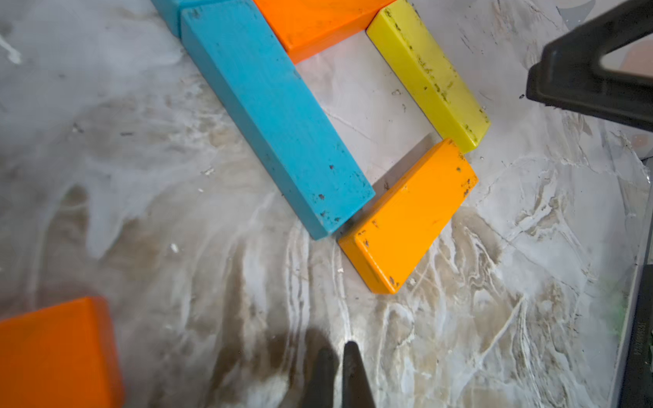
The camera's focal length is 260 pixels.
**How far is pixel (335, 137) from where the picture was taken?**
Roughly 10.6 cm from the viewpoint.

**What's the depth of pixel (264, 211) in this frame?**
Approximately 10.1 cm.

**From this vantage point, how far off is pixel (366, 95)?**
14.0 cm or so.

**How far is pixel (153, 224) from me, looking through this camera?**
Its depth is about 8.4 cm.

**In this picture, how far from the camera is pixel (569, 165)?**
About 23.6 cm from the camera.

